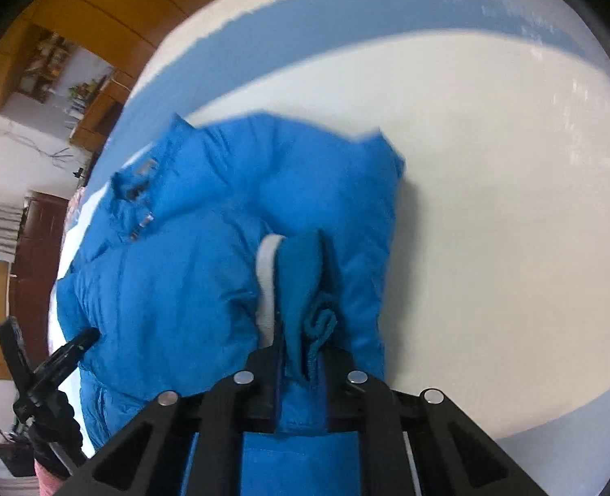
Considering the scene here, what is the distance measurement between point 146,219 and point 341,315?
226 mm

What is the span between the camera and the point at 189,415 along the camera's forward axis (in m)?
0.059

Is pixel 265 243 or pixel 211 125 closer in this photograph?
pixel 265 243

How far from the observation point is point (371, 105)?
166 millimetres

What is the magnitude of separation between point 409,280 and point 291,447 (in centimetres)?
12.1

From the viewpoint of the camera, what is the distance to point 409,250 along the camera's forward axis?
5.35 inches

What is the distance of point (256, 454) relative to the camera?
0.117 metres

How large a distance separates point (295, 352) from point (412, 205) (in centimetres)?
10.7

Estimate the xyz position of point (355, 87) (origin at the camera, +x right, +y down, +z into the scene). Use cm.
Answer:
(4.3, -13.6, 17.6)

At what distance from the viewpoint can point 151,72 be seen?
450 mm

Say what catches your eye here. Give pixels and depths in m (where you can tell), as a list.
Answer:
- jacket (169, 282)
- dark door (40, 253)
- white trim strip (267, 282): 0.118 m

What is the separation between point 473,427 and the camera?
45 mm

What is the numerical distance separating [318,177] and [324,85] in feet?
0.397

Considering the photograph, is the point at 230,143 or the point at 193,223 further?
the point at 230,143

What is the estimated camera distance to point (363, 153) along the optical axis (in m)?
0.125

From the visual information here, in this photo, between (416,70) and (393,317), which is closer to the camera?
(393,317)

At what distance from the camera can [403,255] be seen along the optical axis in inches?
5.39

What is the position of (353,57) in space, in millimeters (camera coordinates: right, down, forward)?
(48, -183, 184)
